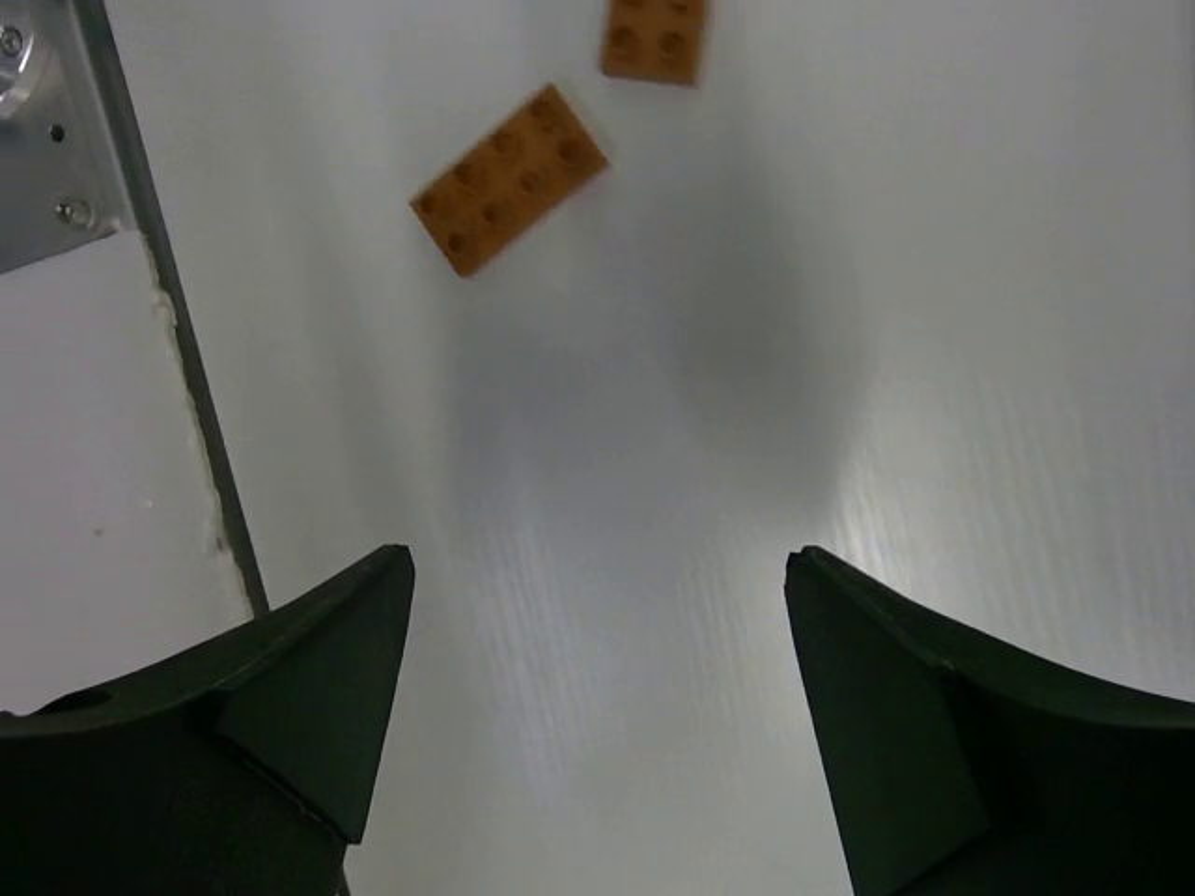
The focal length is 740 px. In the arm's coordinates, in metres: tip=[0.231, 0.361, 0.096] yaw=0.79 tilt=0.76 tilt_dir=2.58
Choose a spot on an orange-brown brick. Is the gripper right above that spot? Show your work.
Orange-brown brick: pixel (536, 157)
Spot straight below the gripper: (665, 482)
Offset right in the picture ≈ -0.043 m
Offset up in the picture ≈ 0.110 m
Picture right, in the arm's axes = (cos(yaw), sin(yaw)) = (cos(0.79), sin(0.79)) = (0.704, 0.710)
Picture up, in the arm's axes = (-sin(yaw), cos(yaw)) = (-0.710, 0.704)
Move = offset right × picture right + offset up × picture up = -0.043 × (0.704, 0.710) + 0.110 × (-0.710, 0.704) = (-0.108, 0.047) m
Target = tip + move = (0.231, 0.361) + (-0.108, 0.047) = (0.123, 0.408) m
Length of the move = √((-0.108)² + 0.047²) = 0.118 m
Lined up (within 0.02 m)? 0.118 ≥ 0.02, so no
